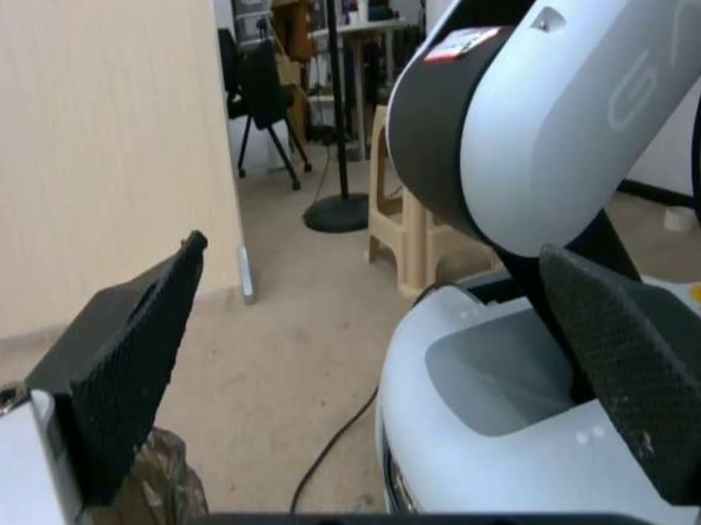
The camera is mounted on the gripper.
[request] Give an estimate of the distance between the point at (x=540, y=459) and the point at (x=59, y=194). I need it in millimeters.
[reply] 1326 millimeters
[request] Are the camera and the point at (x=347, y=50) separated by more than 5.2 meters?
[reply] no
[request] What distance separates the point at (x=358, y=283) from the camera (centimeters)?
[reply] 130 centimeters
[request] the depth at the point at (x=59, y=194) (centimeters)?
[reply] 114 centimeters
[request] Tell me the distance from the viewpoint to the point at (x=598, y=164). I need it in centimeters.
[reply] 29 centimeters
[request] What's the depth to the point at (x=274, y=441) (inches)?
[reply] 30 inches
